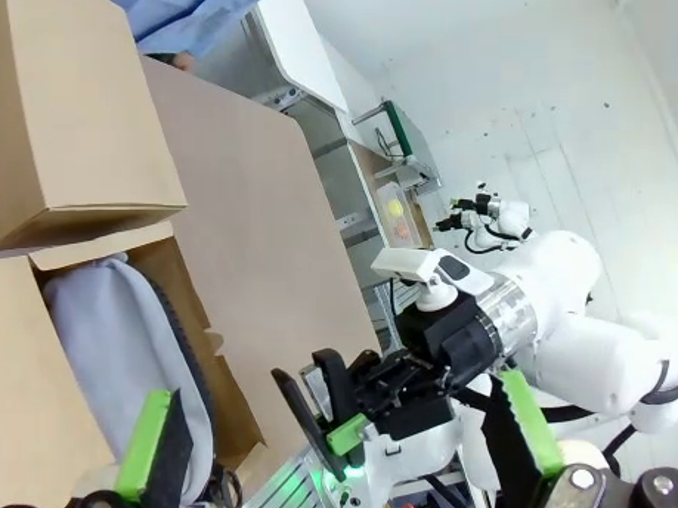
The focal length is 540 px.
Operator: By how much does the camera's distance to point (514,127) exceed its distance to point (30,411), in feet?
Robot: 9.6
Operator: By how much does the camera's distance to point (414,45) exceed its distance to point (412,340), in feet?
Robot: 8.9
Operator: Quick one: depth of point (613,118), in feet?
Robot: 10.0
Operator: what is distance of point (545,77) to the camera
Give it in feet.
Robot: 10.3
